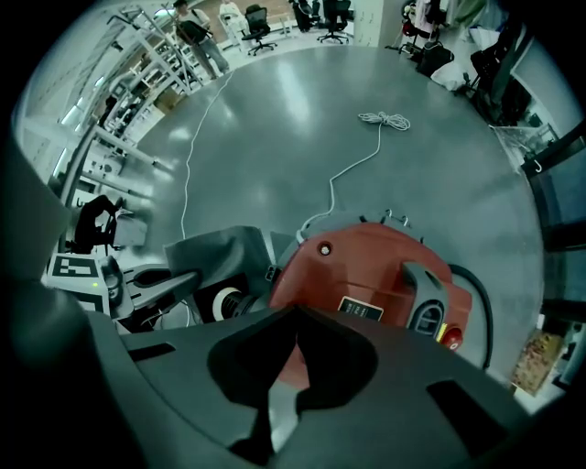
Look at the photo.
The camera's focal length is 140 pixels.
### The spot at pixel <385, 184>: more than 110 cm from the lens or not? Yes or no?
No.

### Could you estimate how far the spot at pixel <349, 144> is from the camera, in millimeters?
566 mm from the camera.

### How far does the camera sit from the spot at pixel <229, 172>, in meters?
Roughly 0.655 m from the viewpoint.

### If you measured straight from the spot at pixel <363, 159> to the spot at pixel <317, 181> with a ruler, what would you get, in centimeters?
Approximately 24.5 cm.

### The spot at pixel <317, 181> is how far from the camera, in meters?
Roughly 0.567 m from the viewpoint.

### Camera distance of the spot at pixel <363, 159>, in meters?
Close to 0.544 m.

